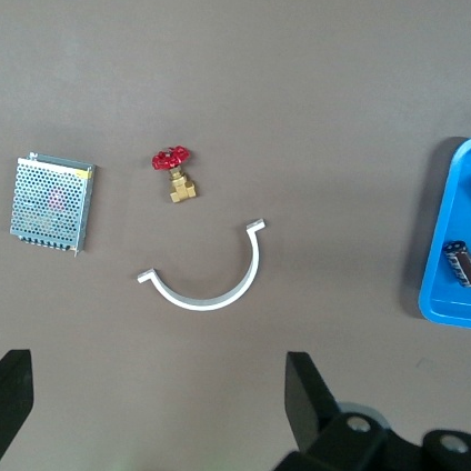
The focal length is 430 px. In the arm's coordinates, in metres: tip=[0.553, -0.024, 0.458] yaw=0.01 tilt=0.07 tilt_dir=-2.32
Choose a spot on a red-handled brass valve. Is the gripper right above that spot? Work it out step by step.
Red-handled brass valve: pixel (168, 160)
Where the gripper would land: (195, 209)
Gap right in the image ≈ -0.033 m
Gap up in the image ≈ 0.072 m
Image right, in the arm's axes = (cos(yaw), sin(yaw)) = (cos(0.01), sin(0.01)) = (1.000, 0.010)
Image up, in the arm's axes = (-sin(yaw), cos(yaw)) = (-0.010, 1.000)
Move = gap right × image right + gap up × image up = -0.033 × (1.000, 0.010) + 0.072 × (-0.010, 1.000) = (-0.034, 0.072) m
New position = tip + move = (0.553, -0.024) + (-0.034, 0.072) = (0.519, 0.048) m
Distance to move = √((-0.034)² + 0.072²) = 0.080 m
Lined up (within 0.02 m)? 0.080 ≥ 0.02, so no
